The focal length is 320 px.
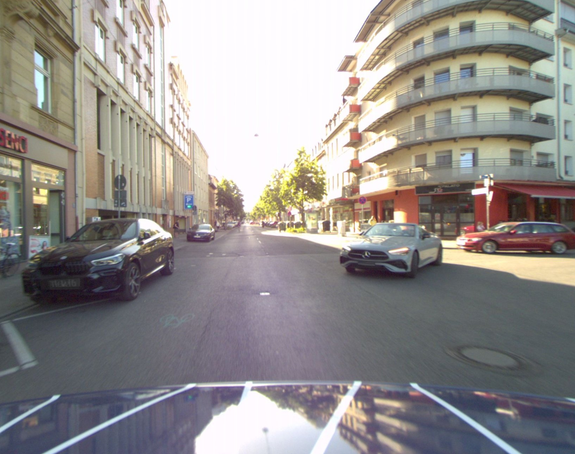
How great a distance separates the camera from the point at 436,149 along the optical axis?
2348 centimetres

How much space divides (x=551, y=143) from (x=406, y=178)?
1140 cm

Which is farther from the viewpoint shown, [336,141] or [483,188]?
[336,141]

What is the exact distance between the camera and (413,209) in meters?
24.9

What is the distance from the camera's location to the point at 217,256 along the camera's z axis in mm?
14884

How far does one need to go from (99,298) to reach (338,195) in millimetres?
39734

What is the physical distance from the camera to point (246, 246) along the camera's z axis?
19.5 meters

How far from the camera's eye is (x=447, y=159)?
77.8 ft

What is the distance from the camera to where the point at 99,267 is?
5.42 metres

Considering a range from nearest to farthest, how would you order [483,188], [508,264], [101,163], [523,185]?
[508,264], [101,163], [483,188], [523,185]

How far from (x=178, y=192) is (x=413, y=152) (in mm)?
21369

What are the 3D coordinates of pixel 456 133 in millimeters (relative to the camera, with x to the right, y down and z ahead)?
(10444, -5956, 21805)

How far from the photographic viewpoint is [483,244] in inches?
596

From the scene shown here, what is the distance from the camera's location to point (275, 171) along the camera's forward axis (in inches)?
2557

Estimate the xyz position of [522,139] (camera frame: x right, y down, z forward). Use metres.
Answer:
(15.75, -6.04, 24.03)

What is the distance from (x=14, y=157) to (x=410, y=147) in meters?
23.7

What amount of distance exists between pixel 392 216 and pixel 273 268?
24.2 metres

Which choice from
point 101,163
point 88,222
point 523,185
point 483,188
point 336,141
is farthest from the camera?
point 336,141

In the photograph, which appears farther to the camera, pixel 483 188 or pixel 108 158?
pixel 483 188

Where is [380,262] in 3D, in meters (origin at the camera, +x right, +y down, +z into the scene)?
(2.27, 0.89, 8.51)

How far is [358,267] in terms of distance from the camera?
998 centimetres

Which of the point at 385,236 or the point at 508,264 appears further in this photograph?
the point at 508,264

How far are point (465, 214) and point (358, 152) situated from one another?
48.8 feet
